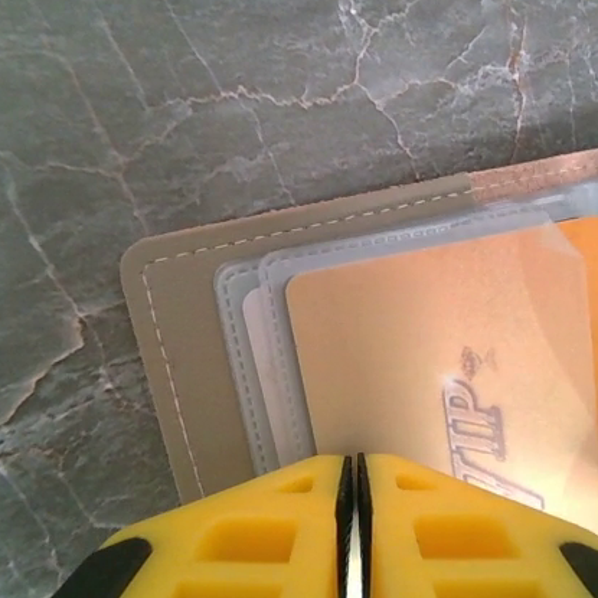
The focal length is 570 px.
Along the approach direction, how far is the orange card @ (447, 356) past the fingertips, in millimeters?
11 mm
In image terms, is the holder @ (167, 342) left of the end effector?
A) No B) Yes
B
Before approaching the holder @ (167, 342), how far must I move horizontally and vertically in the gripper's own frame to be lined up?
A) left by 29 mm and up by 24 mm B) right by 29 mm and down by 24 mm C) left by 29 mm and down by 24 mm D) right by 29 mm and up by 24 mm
A
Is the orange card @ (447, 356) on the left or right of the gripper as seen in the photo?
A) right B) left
A
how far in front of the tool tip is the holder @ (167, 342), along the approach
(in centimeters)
0.5 cm
